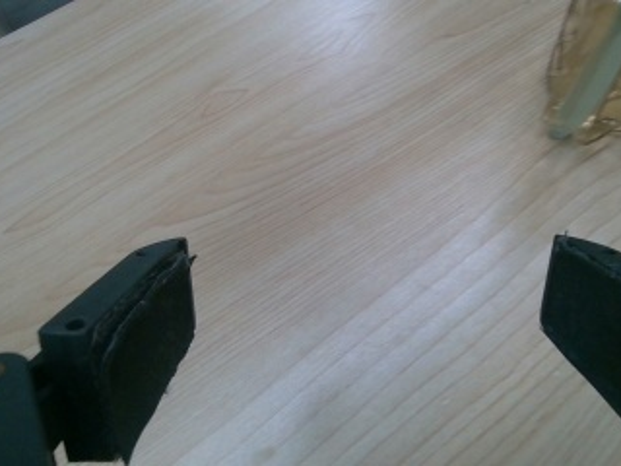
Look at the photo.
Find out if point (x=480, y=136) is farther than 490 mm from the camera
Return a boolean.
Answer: False
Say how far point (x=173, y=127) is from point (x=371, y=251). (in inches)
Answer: 5.7 in.
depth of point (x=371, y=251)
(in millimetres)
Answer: 193 mm.
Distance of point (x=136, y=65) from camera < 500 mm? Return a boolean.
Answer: True
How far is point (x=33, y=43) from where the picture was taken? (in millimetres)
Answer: 321 mm.
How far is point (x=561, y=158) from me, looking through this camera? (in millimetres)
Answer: 202 mm.
